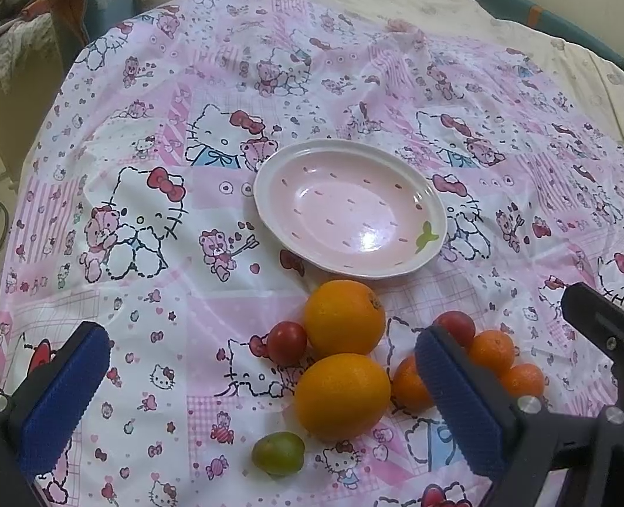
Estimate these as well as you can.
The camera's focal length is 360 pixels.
farther of the point at (90, 60) and the point at (32, 48)	the point at (32, 48)
viewer distance to the point at (370, 370)	21.8 cm
est. distance the point at (213, 125) to the point at (370, 370)	34.5 cm
camera-to-point at (151, 65) distance	45.4 cm
point-to-point distance the point at (562, 179)–the point at (90, 60)	69.9 cm
3D dist the point at (32, 48) to the point at (355, 415)	82.9 cm
